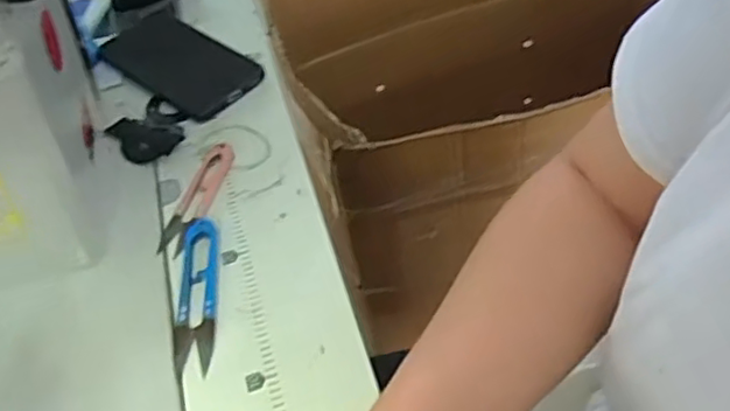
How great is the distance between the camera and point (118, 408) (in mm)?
415

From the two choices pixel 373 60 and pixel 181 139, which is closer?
pixel 181 139

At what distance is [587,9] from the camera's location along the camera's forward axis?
1.298m

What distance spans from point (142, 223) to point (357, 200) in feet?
1.018

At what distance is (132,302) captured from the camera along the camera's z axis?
47.3 cm

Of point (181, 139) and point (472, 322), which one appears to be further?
point (181, 139)

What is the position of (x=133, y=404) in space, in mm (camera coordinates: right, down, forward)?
(-135, 116, 418)

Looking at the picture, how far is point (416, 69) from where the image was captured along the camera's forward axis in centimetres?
133.1

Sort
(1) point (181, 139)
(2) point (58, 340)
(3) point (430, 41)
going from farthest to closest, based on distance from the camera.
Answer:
(3) point (430, 41), (1) point (181, 139), (2) point (58, 340)

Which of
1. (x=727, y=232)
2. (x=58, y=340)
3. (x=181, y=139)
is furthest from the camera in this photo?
(x=181, y=139)

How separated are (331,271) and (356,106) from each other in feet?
2.935

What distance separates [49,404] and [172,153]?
0.211 m

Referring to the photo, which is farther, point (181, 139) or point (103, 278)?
point (181, 139)

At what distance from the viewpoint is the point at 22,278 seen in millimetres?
482

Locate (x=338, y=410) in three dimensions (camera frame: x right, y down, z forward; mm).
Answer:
(-15, 119, 417)

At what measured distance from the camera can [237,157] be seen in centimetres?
54.8

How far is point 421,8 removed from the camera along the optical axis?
123.9 cm

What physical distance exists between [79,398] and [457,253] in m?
0.515

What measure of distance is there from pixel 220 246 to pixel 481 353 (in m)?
0.232

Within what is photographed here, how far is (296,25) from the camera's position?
1.183 metres

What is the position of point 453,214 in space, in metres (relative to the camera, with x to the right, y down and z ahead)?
(0.100, 0.010, 0.815)

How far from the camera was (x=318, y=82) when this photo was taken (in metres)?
1.272

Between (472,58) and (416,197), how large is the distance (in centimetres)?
63.3
